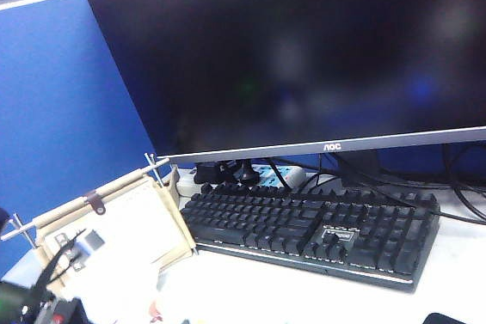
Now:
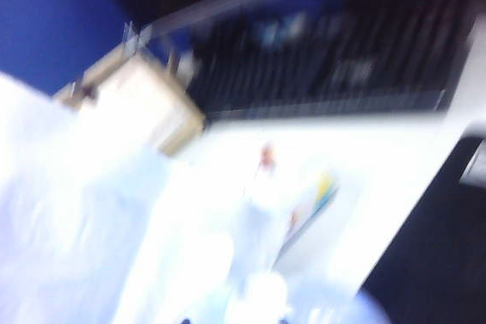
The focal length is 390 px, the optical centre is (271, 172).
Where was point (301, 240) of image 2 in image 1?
out of view
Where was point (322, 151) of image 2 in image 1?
[301, 305]
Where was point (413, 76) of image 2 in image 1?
[387, 259]
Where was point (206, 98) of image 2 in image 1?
[200, 226]
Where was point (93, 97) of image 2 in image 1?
[100, 210]
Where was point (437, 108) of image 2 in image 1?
[404, 290]
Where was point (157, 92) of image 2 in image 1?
[159, 214]
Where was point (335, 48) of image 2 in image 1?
[324, 212]
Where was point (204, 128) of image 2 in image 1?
[192, 252]
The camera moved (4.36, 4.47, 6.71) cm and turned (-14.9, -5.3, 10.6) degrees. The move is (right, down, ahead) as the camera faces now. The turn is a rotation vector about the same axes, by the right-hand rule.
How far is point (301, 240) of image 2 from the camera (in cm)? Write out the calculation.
Same point in image 1: out of view, so can't triangulate
Depth ≈ 35.1 cm
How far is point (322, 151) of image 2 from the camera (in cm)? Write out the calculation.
Same point in image 1: (301, 305)
Lens distortion: small
With the camera's turn undone = (301, 305) rotated by (14.9, 5.3, -10.6) degrees = (349, 190)
Parallax in y = 190 − 151 = 39 px
Pixels from centre = 190 − 172 = 18 px
Depth = (focal length × move down − pixels from centre × move ahead) ÷ parallax = (390 × 4.47 − 18 × 6.71) ÷ 39 = (1743.3 − 120.78) ÷ 39 = 1622.52 ÷ 39 = 41.6 cm
